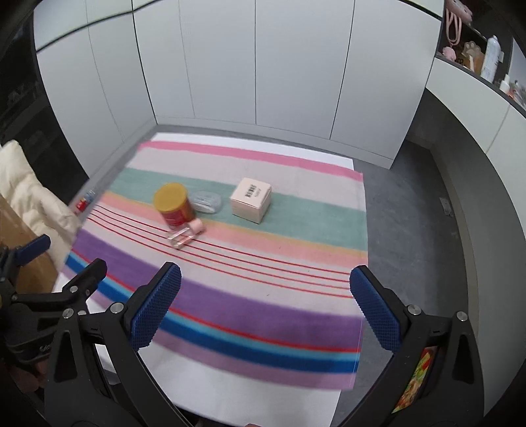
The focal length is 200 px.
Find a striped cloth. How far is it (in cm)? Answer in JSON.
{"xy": [263, 306], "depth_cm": 24.9}
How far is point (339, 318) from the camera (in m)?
0.234
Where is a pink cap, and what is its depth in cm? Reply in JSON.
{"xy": [196, 224], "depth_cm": 30.1}
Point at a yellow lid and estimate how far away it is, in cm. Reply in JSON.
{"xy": [168, 199], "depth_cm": 28.2}
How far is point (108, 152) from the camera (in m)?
1.056
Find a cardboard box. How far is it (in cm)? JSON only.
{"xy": [251, 197], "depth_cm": 30.5}
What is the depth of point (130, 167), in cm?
41.7
